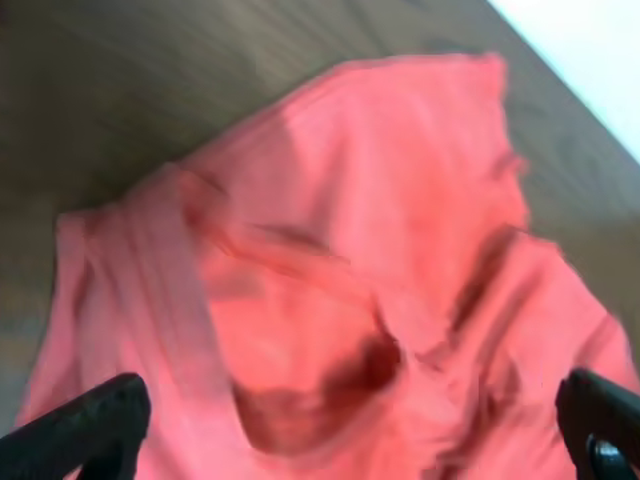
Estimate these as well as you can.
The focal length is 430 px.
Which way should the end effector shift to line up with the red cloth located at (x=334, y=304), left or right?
Left
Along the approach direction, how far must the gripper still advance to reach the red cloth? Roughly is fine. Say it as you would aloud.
Five inches
